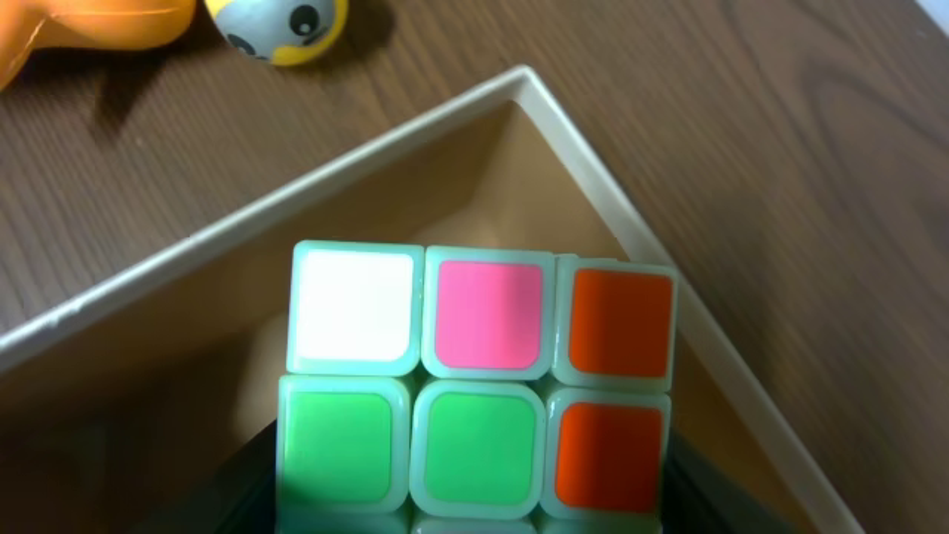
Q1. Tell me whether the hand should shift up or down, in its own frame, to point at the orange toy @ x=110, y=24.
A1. up

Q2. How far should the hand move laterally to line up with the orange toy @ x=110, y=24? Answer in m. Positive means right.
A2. -0.141

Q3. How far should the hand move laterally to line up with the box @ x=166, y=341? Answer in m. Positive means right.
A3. -0.100

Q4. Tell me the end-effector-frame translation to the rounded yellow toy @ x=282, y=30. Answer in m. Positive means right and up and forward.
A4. -0.077, 0.077, 0.145

